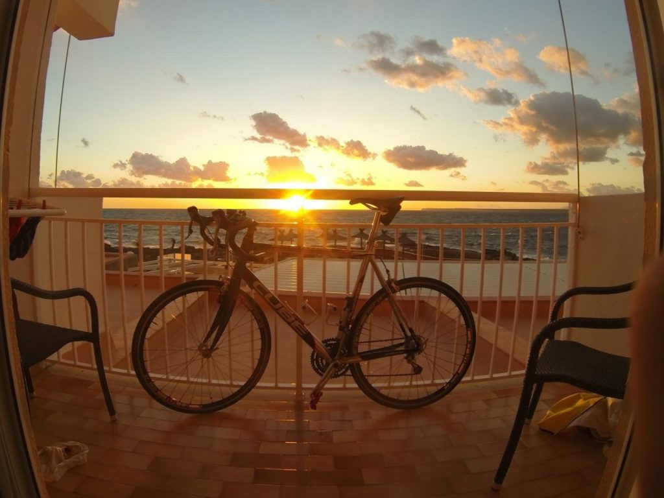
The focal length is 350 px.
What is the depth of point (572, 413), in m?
1.764
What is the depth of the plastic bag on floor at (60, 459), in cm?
145.4
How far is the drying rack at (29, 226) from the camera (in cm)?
143.9
